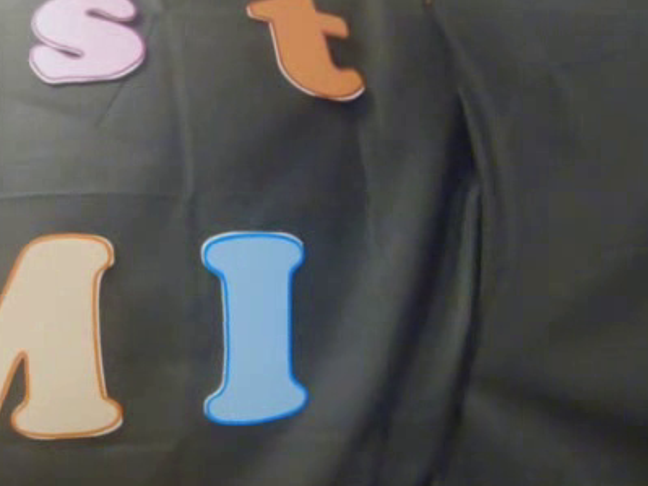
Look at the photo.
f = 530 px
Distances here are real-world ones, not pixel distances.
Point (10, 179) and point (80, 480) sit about 52.1 cm from each other.
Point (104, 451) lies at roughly 62.8 cm from the camera.
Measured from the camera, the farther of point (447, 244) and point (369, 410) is point (447, 244).
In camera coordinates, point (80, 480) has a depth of 60.1 cm.
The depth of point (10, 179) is 65.9 cm.
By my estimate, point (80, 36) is 78.9 cm from the camera.
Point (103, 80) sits 77.5 cm from the camera.
